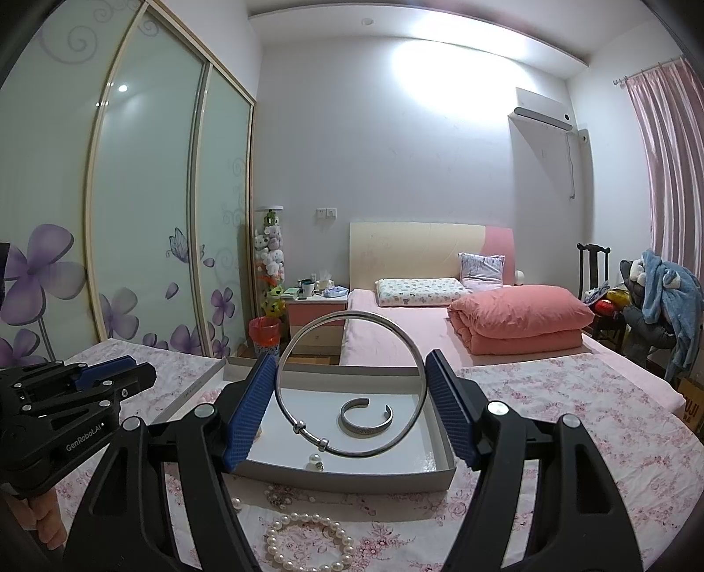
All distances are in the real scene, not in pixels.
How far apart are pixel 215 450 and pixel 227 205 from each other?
2.07 metres

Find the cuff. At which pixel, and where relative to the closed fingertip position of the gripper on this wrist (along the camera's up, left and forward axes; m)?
(366, 417), offset (-0.131, -0.018, 0.188)

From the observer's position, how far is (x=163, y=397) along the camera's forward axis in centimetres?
31.7

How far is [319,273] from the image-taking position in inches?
89.20

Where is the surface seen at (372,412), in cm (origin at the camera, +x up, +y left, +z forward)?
(-16.6, -2.7, 32.8)

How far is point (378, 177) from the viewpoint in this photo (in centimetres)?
212.5

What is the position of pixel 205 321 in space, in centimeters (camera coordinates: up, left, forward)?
(-22.2, 91.8, 152.2)

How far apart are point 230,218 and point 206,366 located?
67.91 inches

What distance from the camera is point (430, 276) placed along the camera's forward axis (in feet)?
7.09

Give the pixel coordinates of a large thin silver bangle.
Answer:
[352, 383]

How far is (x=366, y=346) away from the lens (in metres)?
1.26

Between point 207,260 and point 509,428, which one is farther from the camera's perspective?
point 207,260

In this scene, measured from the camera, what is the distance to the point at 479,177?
2071mm

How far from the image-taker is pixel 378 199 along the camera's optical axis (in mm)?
2157

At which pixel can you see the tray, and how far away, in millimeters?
(435, 474), 186 millimeters

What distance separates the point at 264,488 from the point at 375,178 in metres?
2.23

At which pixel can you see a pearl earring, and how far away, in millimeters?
[315,460], 234 millimeters

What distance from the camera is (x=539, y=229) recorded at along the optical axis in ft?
6.91

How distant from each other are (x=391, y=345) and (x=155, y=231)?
51.56 inches

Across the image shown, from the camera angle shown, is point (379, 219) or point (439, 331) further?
point (379, 219)

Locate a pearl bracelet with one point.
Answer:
(307, 541)

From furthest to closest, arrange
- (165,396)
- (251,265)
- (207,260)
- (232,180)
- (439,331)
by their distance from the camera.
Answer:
(251,265), (232,180), (207,260), (439,331), (165,396)
